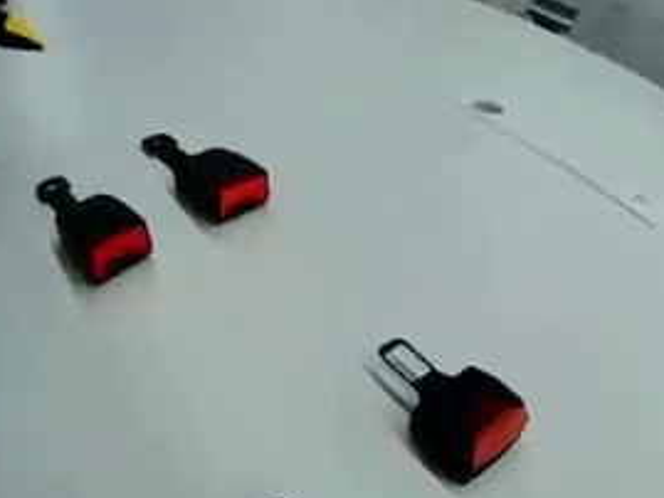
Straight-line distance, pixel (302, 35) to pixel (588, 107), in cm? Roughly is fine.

44 centimetres.

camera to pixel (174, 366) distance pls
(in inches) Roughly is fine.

11 inches.

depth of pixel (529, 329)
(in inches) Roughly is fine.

13 inches.

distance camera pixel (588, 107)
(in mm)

685 millimetres.

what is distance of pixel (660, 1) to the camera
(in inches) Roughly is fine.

35 inches.

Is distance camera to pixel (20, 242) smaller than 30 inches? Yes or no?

Yes.

